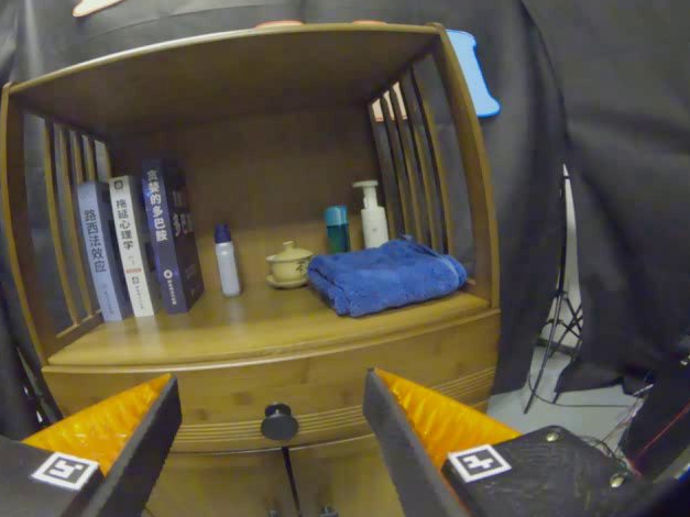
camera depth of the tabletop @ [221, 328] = 18 in
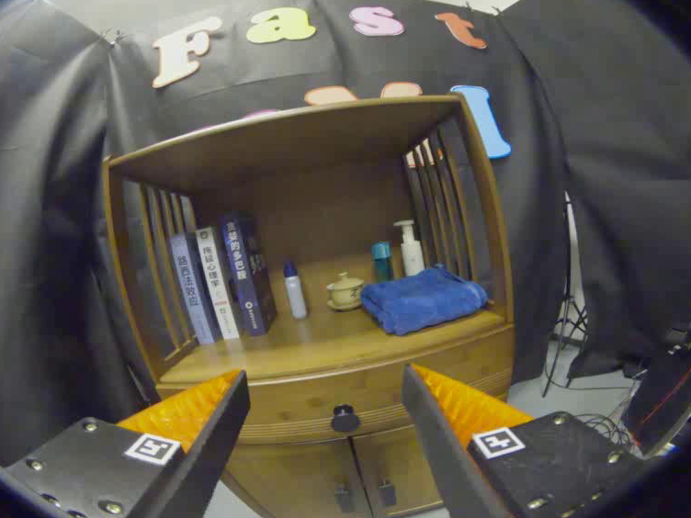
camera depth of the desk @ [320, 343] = 19 in
